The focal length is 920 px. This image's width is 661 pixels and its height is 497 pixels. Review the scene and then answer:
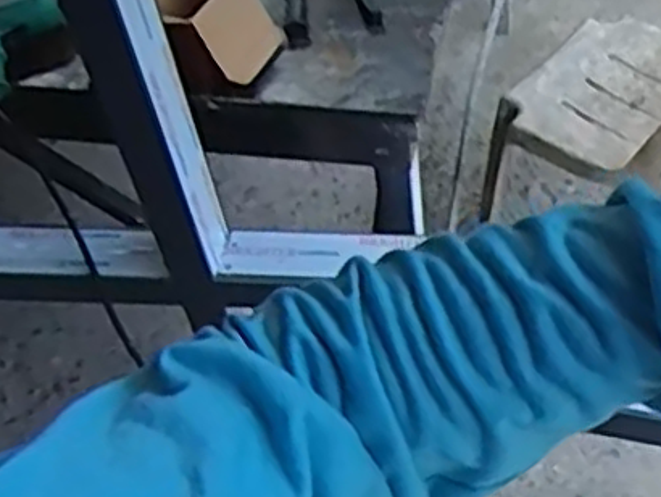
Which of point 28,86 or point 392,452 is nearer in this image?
point 392,452

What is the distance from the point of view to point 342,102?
41.52 inches

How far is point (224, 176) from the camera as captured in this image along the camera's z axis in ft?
6.70

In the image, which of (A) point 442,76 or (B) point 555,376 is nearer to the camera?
(B) point 555,376

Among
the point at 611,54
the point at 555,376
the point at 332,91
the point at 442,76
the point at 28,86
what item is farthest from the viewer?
the point at 442,76

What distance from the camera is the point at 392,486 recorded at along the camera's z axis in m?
0.33

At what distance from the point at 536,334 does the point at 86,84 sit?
923 mm

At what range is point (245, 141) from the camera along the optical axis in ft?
3.60

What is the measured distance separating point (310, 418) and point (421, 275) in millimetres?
65

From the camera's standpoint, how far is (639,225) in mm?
280

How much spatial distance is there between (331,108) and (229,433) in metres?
0.80

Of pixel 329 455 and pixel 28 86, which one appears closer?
pixel 329 455

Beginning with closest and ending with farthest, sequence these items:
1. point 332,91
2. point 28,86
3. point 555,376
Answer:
point 555,376
point 332,91
point 28,86

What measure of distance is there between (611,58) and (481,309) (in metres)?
1.44

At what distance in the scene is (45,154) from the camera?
4.063 ft

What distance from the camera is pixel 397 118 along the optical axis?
3.439 feet

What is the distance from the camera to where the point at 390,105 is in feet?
3.42

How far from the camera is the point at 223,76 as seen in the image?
1091 mm

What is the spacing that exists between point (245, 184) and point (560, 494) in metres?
0.96

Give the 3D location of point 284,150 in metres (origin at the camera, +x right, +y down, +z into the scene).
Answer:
(-0.054, -0.117, 1.108)

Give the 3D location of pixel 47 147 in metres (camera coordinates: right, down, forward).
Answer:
(-0.358, -0.130, 1.225)

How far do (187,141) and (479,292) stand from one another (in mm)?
660

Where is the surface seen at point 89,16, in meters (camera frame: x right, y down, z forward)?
(-0.270, -0.262, 1.068)
